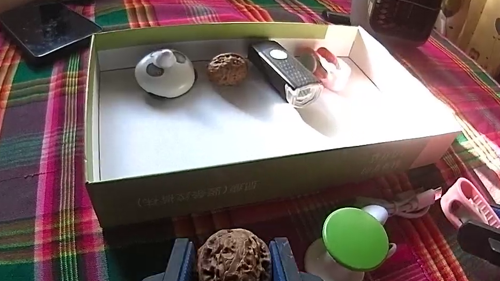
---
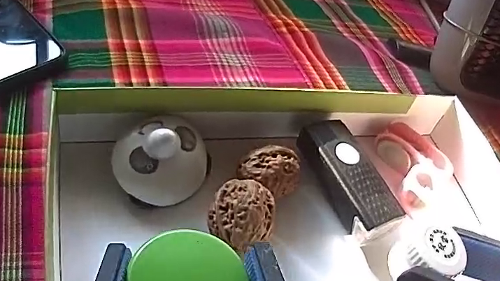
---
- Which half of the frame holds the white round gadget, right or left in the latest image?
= left
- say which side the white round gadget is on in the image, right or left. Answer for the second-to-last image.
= left
